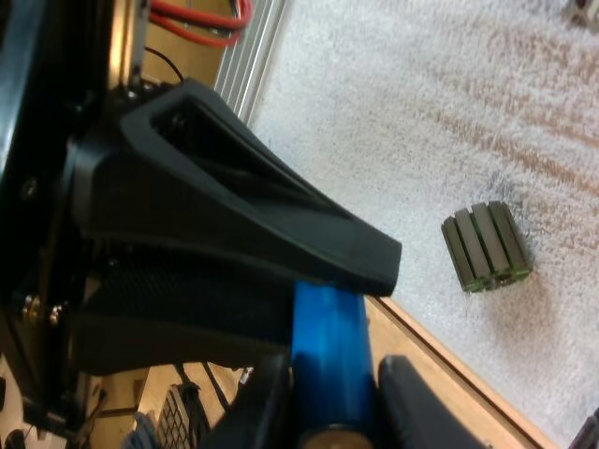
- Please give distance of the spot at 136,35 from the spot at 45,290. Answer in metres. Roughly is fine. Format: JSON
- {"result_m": 0.06}
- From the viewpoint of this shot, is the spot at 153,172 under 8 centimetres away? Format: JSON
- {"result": false}
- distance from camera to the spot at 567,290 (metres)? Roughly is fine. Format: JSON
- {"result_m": 0.31}
